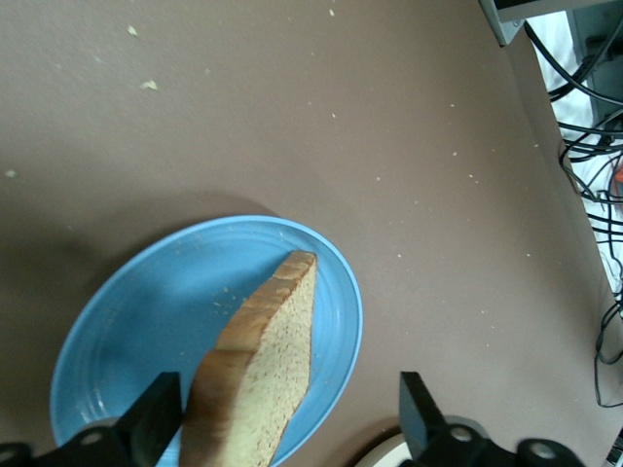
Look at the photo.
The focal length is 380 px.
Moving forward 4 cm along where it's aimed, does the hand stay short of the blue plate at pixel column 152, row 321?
yes
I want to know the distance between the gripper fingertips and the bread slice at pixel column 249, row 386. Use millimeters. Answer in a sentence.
The Euclidean distance from the gripper fingertips to the bread slice at pixel column 249, row 386 is 19 mm.
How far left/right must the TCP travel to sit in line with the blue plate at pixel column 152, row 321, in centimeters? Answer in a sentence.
Lining my fingers up with the blue plate at pixel column 152, row 321 takes a sideways move of 8.5 cm to the left.
